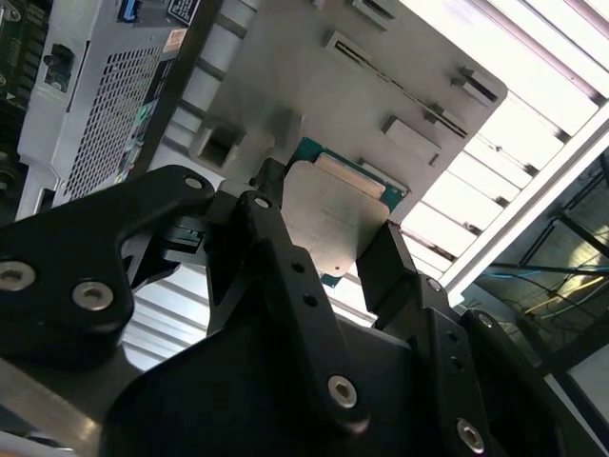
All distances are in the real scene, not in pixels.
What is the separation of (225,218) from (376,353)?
0.054m

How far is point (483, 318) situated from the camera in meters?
0.112

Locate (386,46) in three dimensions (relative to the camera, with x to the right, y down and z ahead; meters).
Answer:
(0.070, -0.150, 0.311)

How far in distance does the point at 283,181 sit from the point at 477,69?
0.265 meters

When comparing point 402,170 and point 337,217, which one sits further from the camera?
point 402,170

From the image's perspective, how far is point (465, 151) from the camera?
1.180ft

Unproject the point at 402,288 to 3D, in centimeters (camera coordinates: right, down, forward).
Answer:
(3.3, 2.0, 12.3)

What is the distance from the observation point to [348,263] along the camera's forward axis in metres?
0.153

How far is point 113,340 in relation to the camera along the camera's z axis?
6.0 cm

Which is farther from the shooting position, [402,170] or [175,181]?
[402,170]

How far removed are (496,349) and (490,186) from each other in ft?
1.037

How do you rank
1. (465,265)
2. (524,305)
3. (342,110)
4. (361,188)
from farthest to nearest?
1. (524,305)
2. (465,265)
3. (342,110)
4. (361,188)

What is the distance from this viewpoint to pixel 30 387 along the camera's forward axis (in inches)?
2.12

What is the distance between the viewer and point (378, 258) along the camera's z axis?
0.141 m

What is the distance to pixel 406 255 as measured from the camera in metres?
0.132

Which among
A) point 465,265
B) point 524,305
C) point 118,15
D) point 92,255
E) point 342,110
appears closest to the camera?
point 92,255

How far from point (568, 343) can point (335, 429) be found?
194.0cm

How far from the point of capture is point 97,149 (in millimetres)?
248

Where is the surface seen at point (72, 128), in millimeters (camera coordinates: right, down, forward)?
(-119, -51, 192)

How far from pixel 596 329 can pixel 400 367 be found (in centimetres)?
187.6

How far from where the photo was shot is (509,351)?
0.101 metres

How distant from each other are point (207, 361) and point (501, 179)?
1.255ft

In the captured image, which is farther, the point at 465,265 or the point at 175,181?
the point at 465,265
